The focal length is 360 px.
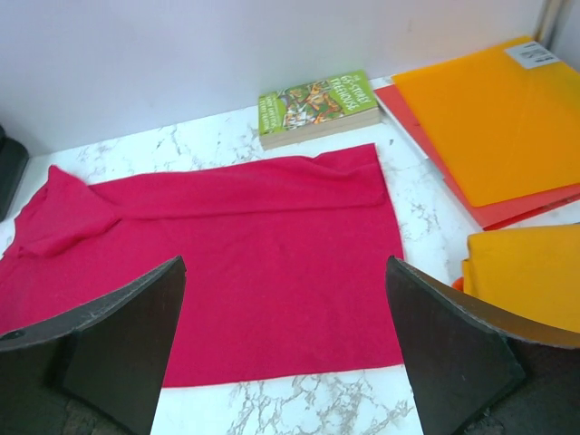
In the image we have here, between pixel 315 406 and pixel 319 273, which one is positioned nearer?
pixel 315 406

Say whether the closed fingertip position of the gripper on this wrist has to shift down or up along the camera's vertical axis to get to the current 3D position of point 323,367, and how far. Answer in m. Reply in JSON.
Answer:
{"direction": "down", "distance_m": 0.136}

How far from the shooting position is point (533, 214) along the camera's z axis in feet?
1.349

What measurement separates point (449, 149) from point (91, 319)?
0.496 m

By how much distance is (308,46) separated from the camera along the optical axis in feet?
1.976

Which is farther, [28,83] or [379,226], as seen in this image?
[28,83]

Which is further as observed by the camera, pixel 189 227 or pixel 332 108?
pixel 332 108

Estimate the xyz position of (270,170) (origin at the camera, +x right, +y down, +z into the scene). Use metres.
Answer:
(-0.027, -0.074, 0.549)

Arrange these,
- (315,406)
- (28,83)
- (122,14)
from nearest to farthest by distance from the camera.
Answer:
1. (315,406)
2. (122,14)
3. (28,83)

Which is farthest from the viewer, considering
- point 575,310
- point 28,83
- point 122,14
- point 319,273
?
point 28,83

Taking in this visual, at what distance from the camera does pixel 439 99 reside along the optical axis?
1.810 ft

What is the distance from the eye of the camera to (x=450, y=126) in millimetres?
510

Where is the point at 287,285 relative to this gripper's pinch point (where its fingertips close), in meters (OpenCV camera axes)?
(0.001, 0.062, 0.287)

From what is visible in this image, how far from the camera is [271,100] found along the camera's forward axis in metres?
0.642

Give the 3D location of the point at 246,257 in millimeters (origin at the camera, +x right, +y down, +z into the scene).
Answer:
(-56, 53, 476)

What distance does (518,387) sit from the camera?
64 mm

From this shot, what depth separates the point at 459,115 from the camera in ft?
1.702

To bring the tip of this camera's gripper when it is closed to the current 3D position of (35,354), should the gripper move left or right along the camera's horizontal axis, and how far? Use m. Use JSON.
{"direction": "left", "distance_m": 0.043}

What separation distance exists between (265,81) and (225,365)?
49.1cm

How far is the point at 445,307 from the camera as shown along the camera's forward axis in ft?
0.307

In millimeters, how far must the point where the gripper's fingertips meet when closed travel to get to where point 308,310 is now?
277

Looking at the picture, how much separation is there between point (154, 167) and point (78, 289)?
0.249 metres

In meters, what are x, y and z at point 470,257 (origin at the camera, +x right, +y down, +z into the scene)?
(0.174, 0.037, 0.335)

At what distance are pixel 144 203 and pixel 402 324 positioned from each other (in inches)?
21.00

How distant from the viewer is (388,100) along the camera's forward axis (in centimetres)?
58.0

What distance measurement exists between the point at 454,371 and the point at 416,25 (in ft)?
2.057

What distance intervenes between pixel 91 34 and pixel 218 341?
53.5 cm
